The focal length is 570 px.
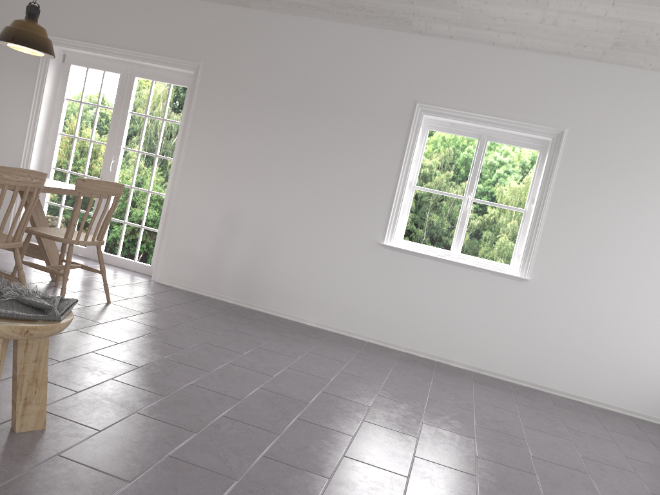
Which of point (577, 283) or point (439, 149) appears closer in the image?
point (577, 283)

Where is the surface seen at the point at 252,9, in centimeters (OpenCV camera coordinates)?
(-69, -213, 514)

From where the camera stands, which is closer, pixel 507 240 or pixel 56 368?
pixel 56 368

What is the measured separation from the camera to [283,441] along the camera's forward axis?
2.59m

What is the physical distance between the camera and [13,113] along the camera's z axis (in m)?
5.76

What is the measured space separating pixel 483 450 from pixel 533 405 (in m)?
1.30

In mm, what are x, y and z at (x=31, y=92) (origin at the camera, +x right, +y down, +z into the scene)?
(-2980, -1546, 5702)

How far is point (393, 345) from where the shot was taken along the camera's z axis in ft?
16.1

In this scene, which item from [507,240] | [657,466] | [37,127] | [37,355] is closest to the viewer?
[37,355]

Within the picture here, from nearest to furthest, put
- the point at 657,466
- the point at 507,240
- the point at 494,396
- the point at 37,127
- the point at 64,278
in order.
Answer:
the point at 657,466, the point at 64,278, the point at 494,396, the point at 507,240, the point at 37,127

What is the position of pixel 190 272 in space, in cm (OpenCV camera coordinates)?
(-130, 24, 534)

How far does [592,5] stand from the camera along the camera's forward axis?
413cm

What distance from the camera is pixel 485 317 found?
472cm

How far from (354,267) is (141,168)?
7.88 feet

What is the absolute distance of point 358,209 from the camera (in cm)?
496

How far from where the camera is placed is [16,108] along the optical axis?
575 centimetres

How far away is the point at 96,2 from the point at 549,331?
16.8ft

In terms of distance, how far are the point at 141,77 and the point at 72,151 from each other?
107cm

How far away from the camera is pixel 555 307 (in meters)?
4.60

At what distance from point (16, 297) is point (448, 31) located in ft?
12.7

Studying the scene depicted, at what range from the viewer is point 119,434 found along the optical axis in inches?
91.1

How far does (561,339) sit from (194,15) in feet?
14.0
